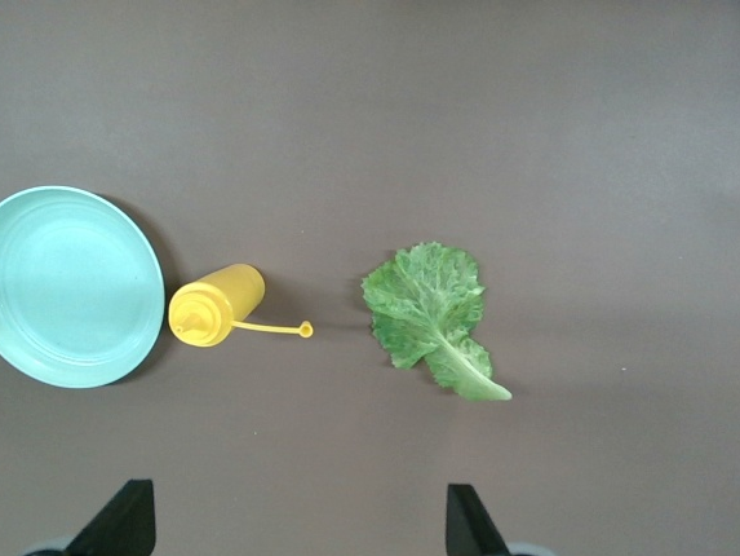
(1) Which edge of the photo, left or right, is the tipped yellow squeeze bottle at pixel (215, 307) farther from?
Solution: Right.
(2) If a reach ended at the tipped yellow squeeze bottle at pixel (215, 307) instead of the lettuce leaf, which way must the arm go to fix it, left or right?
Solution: Right.
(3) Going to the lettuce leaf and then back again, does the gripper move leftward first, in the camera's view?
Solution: No.
